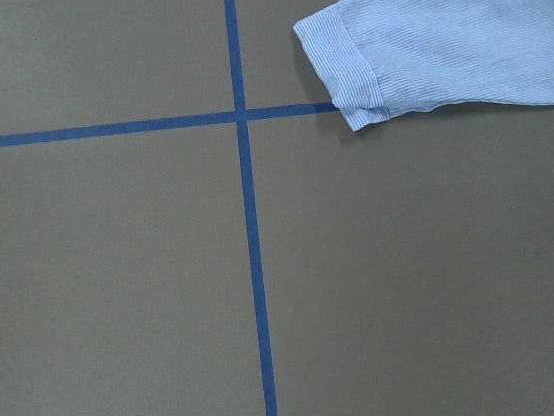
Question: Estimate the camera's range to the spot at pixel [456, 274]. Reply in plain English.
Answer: Depth: 405 mm.

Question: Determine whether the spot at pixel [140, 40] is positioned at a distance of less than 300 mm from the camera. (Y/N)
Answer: N

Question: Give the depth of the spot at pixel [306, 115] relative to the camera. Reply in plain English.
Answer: Depth: 418 mm.

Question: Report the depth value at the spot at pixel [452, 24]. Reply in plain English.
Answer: About 421 mm from the camera.

